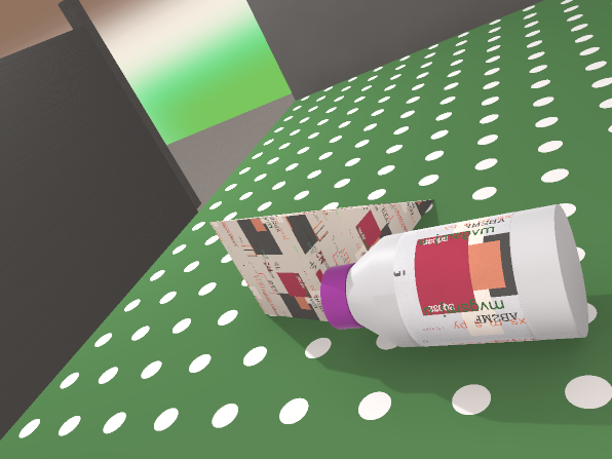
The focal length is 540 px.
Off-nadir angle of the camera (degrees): 67 deg
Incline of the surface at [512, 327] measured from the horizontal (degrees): 80 deg
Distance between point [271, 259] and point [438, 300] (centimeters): 10.5 centimetres
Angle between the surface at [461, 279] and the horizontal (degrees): 51 deg
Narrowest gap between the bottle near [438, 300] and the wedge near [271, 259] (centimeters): 1.1 centimetres
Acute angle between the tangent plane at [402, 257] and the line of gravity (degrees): 68 deg
